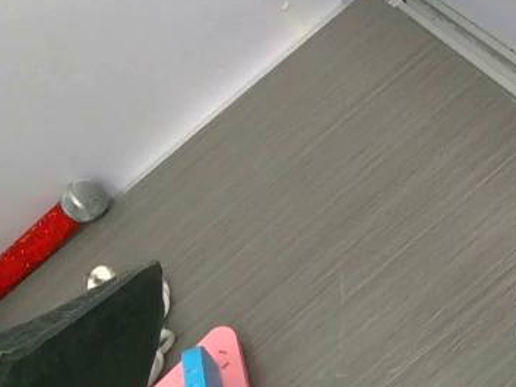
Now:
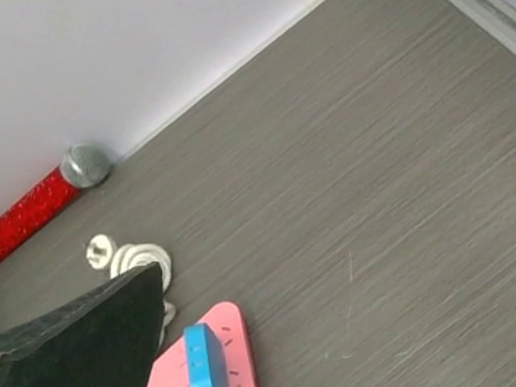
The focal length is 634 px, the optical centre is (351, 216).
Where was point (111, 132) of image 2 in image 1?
[110, 167]
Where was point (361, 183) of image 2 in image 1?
[351, 208]
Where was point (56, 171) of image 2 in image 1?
[57, 207]
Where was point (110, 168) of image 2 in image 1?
[109, 202]
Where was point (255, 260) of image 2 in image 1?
[250, 286]
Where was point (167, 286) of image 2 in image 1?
[166, 311]
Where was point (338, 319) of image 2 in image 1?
[331, 339]
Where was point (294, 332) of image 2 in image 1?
[289, 353]
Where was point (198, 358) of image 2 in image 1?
[195, 380]
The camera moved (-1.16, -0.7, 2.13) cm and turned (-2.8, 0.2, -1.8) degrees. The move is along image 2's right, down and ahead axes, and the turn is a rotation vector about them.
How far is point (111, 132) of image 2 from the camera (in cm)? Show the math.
Match in image 1: (110, 167)
Lens distortion: small
Without the rotation = (110, 167) rotated by (2.8, -0.2, 1.8) degrees = (108, 128)
Shift in y = 128 - 132 = -4 px, too small to triangulate
Estimated depth: about 75.3 cm
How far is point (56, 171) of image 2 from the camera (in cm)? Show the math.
Match in image 1: (57, 207)
Lens distortion: small
Without the rotation = (57, 207) rotated by (2.8, -0.2, 1.8) degrees = (55, 167)
Shift in y = 167 - 171 = -4 px, too small to triangulate
Estimated depth: about 74.4 cm
